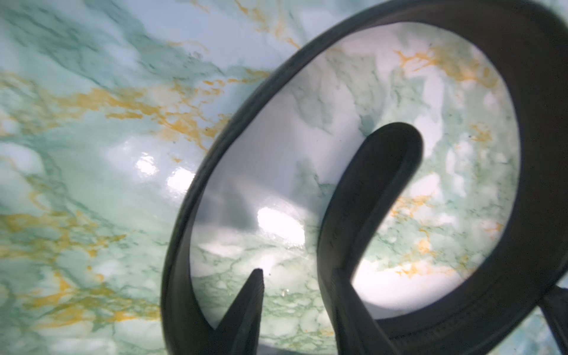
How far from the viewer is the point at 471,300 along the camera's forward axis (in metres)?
0.173

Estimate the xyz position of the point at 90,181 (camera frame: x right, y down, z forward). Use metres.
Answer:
(-0.089, 0.006, 0.088)

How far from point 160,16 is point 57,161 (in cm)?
7.1

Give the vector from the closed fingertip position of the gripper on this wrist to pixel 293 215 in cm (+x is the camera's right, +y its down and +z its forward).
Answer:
(0.1, -2.4, 2.2)

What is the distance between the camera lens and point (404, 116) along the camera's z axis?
0.115 m

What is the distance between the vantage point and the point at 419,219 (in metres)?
0.144

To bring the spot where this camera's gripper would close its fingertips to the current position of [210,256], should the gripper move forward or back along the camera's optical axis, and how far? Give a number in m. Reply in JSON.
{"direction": "forward", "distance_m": 0.018}

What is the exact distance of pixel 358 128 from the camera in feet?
0.362

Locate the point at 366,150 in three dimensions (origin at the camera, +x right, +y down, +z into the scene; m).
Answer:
(0.041, -0.009, 0.109)

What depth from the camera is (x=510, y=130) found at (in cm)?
13.9

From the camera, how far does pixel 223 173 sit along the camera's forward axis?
100 millimetres

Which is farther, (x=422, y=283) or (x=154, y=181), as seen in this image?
(x=422, y=283)

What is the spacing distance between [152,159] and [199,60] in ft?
0.153

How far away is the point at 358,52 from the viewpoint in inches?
3.87

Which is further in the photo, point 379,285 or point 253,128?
point 379,285

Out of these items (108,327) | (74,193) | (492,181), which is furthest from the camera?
(492,181)

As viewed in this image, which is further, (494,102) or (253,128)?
(494,102)

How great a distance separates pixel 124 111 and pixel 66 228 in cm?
5.9

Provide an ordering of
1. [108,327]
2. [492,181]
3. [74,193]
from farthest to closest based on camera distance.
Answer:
1. [492,181]
2. [108,327]
3. [74,193]

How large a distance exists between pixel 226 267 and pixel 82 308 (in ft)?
0.243

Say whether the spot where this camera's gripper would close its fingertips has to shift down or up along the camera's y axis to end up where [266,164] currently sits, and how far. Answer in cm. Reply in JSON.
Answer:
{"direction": "up", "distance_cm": 5.2}

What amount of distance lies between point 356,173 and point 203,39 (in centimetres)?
9.3

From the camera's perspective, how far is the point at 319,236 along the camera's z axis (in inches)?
4.88

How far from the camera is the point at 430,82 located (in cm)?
11.2

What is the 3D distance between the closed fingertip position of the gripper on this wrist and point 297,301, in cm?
5.8

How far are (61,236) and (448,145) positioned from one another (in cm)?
21.5

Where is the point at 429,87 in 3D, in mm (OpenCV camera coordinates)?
(78, -43, 113)
